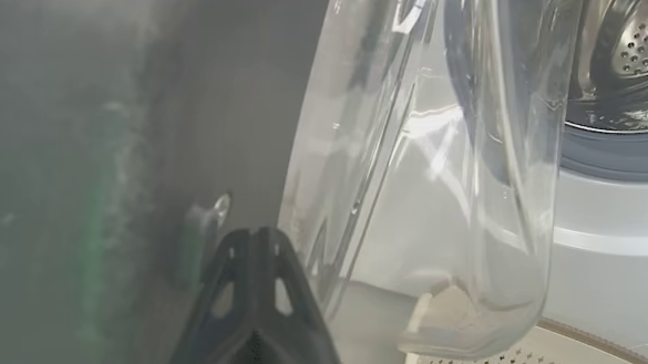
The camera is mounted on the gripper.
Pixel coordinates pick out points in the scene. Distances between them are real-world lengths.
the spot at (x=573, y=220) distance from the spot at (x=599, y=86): 13.7 cm.
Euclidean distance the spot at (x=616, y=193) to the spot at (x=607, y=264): 7.6 cm.
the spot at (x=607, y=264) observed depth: 57.6 cm.
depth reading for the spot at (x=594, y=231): 57.4 cm.
